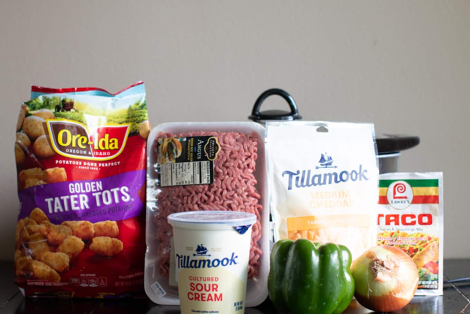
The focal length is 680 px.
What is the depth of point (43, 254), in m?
0.974
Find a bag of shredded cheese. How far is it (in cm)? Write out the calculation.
Pixel: (323, 182)
Endpoints: (299, 122), (354, 258)
Size in the image = √((354 - 299)² + (258 - 122)²) = 147 px
Physical size ≈ 21.3 cm
Depth = focal length · physical size / size in the image = 680 · 21.3 / 147 = 98.5 cm
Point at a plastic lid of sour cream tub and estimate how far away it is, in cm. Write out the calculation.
Pixel: (211, 218)
Endpoints: (168, 220), (255, 218)
Size in the image = √((255 - 168)² + (220 - 218)²) = 87 px
Physical size ≈ 11.1 cm
Depth = focal length · physical size / size in the image = 680 · 11.1 / 87 = 86.8 cm
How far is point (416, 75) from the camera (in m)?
1.219
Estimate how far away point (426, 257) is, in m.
0.992
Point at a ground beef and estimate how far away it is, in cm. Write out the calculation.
Pixel: (215, 193)
Endpoints: (158, 267), (256, 135)
Size in the image = √((256 - 158)² + (267 - 135)²) = 164 px
Physical size ≈ 23.1 cm
Depth = focal length · physical size / size in the image = 680 · 23.1 / 164 = 95.8 cm
